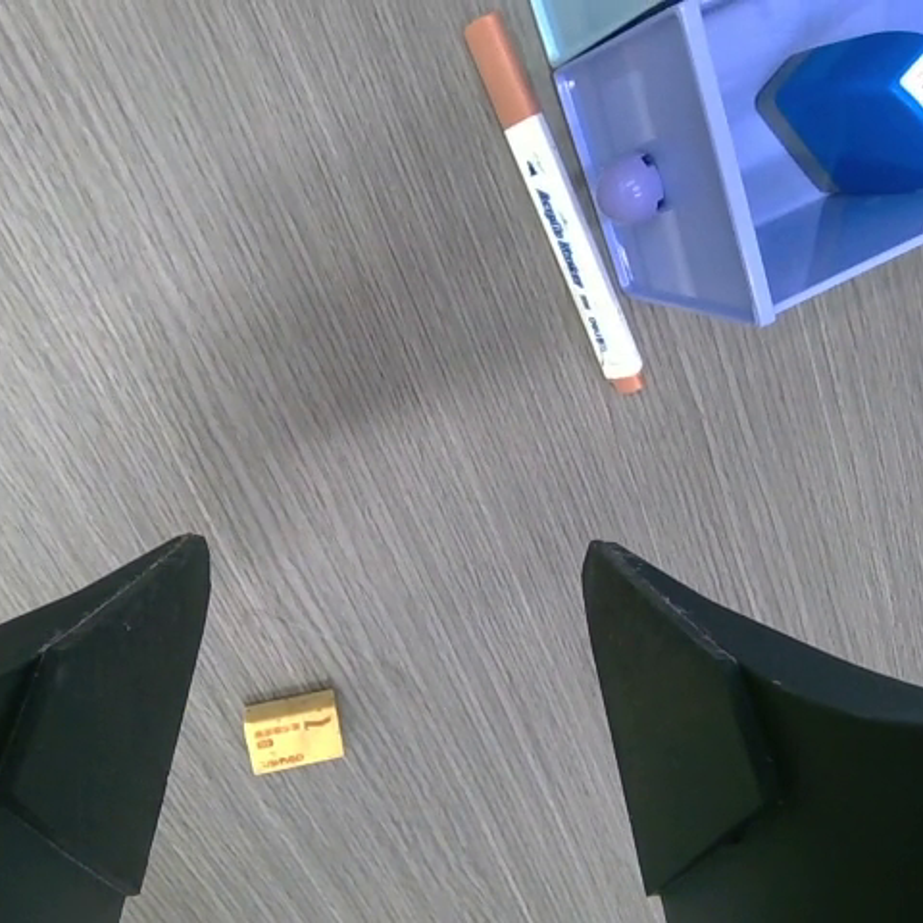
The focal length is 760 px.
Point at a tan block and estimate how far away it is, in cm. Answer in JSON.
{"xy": [293, 731], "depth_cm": 26.1}
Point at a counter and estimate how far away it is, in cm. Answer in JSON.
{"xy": [79, 289], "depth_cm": 22.2}
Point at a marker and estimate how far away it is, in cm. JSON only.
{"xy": [558, 231], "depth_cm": 23.3}
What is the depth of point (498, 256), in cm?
24.0
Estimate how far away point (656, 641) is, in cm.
10.6
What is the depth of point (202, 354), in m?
0.234
